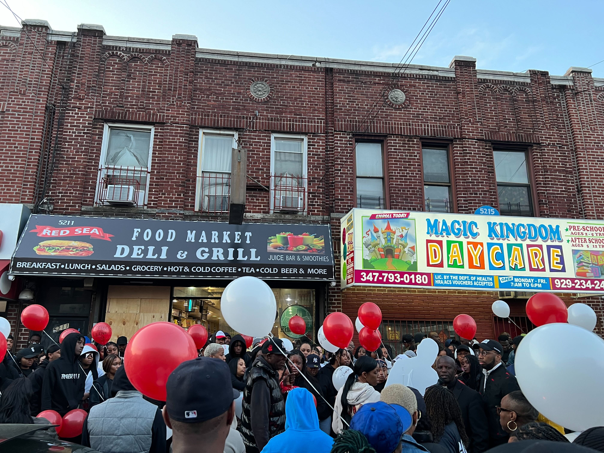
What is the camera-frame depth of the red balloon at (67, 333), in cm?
675.4
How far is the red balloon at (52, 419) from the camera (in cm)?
457.8
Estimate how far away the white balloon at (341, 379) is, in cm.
529.3
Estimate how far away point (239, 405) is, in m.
4.883
